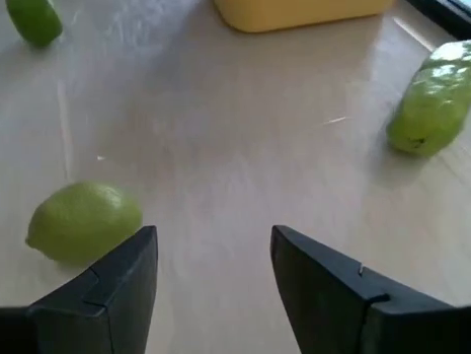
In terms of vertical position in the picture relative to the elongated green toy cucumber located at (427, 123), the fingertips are further down.
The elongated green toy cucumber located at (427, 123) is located 0.186m from the end effector's fingertips.
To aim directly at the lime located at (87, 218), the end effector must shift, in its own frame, down.
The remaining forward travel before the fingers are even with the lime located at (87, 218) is 0.058m.
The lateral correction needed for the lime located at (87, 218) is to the left.
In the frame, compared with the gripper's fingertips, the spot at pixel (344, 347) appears lower.
